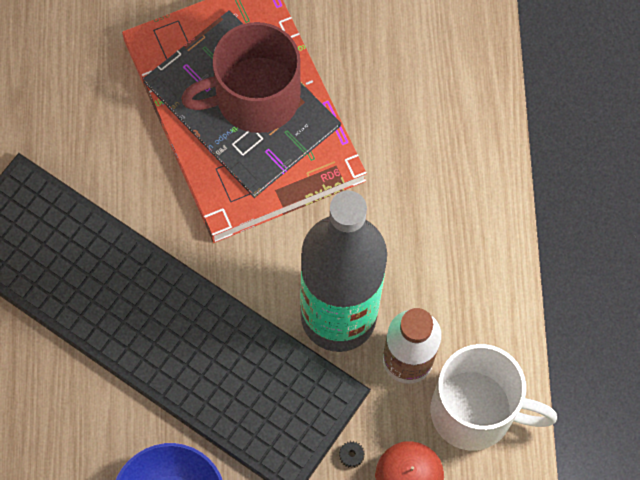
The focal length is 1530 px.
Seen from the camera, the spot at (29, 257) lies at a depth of 5ft.
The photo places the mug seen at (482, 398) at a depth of 5ft.
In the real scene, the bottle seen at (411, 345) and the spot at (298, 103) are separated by 1ft, point to point.
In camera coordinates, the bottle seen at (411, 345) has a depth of 5ft.
